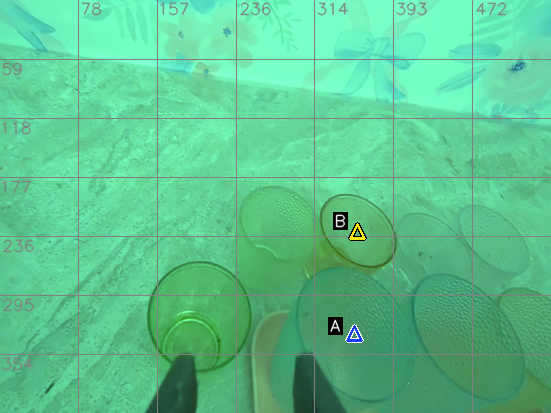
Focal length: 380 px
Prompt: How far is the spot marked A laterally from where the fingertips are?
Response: Something like 2.7 inches to the right.

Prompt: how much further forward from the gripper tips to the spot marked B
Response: 9.5 inches in the pointing direction.

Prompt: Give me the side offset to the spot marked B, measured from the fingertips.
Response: Roughly 4.4 inches to the right.

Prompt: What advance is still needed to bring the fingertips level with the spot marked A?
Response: 4.1 inches forward.

